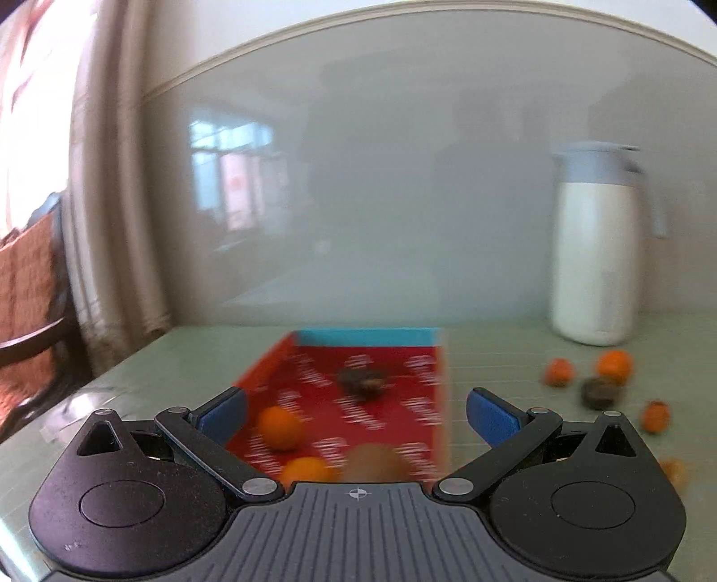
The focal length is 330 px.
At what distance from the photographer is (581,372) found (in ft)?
1.026

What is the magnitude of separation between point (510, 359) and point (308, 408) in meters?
0.241

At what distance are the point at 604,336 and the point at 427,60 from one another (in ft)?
1.579

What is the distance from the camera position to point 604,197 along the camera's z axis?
0.310 m

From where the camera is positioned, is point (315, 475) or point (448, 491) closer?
point (448, 491)

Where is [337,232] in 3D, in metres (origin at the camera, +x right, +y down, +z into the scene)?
(-0.032, -0.125, 0.537)

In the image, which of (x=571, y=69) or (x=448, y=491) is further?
(x=571, y=69)

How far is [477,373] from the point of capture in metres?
0.355

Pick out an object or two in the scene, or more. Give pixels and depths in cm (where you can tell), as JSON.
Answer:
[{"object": "table", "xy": [516, 354], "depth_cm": 38.1}, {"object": "brown fruit", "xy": [374, 461], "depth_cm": 18.6}, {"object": "dark fruit", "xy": [362, 382], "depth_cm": 31.2}, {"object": "jug", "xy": [594, 251], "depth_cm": 33.1}, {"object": "red box", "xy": [433, 405]}]

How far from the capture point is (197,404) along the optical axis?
0.338 meters

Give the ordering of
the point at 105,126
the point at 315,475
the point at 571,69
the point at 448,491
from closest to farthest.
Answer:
the point at 448,491 → the point at 315,475 → the point at 571,69 → the point at 105,126

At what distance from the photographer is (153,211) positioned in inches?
24.32

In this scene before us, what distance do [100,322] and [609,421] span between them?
0.755 meters

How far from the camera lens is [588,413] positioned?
0.247 meters

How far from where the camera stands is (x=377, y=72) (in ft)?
1.440

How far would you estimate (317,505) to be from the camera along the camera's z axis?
5.5 centimetres

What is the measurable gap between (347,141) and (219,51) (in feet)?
1.200

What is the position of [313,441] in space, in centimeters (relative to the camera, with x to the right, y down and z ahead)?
(-3.7, 11.3, 27.1)
